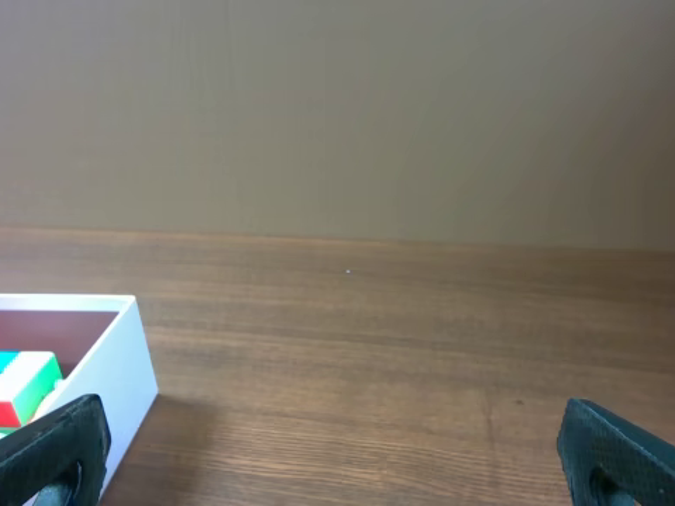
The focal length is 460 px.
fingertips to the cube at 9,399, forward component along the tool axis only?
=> 15.3 cm
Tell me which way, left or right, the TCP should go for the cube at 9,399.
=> Left
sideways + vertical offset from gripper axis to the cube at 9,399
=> 21.4 cm to the left, 13.8 cm down
